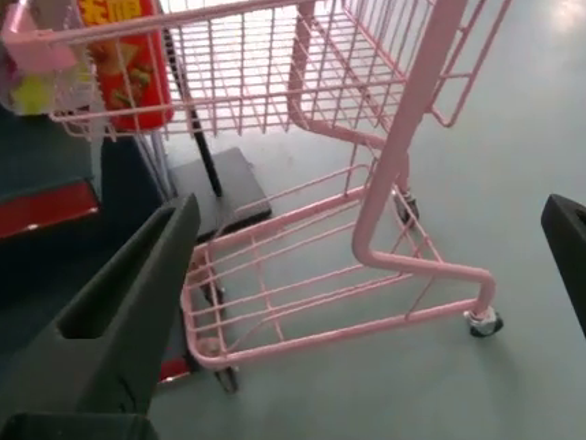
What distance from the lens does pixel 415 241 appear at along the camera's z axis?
1135 mm

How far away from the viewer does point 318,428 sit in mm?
860

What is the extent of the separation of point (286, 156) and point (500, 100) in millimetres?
772

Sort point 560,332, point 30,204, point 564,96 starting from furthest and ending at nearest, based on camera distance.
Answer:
point 564,96
point 560,332
point 30,204

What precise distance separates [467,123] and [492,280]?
80.9cm

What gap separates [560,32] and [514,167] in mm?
908

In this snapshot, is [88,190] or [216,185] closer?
[88,190]

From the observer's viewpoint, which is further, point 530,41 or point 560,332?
point 530,41

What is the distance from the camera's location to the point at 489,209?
1.191m

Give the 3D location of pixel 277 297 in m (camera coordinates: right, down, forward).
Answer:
(-0.033, 0.177, 1.032)

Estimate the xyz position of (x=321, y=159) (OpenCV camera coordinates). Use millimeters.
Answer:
(90, -188, 1402)

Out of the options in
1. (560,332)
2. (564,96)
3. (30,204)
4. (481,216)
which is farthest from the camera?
(564,96)

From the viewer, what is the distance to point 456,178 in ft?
4.188

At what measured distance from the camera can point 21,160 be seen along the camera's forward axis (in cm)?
63.1

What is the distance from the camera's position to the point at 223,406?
899 millimetres

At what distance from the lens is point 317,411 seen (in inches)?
34.61

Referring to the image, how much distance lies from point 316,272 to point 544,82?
1155 mm

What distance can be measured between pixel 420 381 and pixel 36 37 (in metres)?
0.848

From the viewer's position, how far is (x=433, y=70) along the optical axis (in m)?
0.428

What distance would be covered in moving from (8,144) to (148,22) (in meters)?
0.392

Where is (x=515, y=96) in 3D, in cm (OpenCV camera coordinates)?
(77.6, -43.1, 150.7)

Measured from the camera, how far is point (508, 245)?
111.0 centimetres
